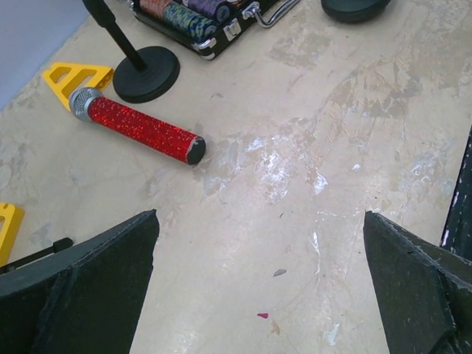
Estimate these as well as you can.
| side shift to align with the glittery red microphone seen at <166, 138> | 13.5 centimeters to the left |
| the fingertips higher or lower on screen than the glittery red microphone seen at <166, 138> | lower |
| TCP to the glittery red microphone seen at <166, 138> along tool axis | 23.9 centimeters |
